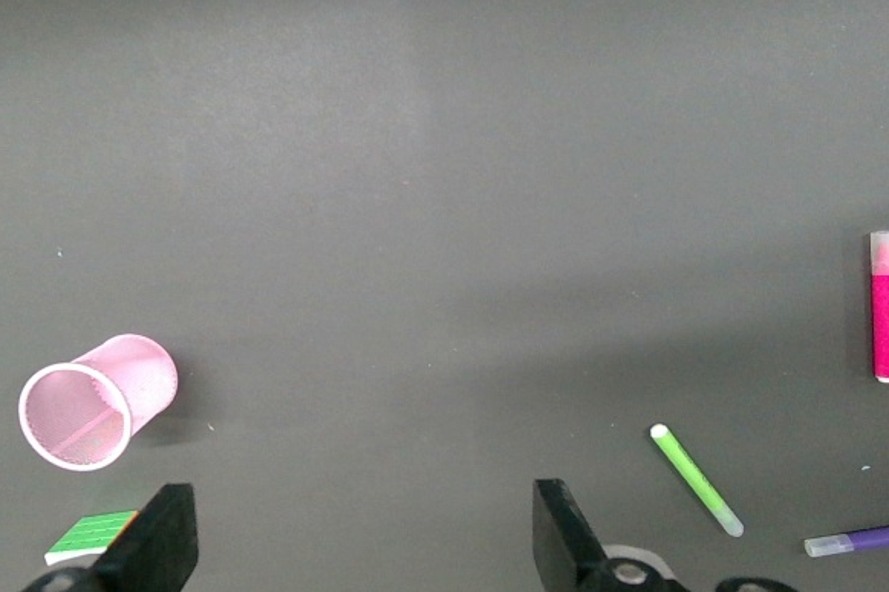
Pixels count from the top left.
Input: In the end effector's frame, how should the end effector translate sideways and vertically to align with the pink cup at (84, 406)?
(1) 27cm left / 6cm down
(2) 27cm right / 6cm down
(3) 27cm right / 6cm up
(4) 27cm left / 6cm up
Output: (1)
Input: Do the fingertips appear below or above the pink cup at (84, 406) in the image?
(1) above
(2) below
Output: (2)
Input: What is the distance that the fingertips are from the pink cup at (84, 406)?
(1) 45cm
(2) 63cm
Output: (1)
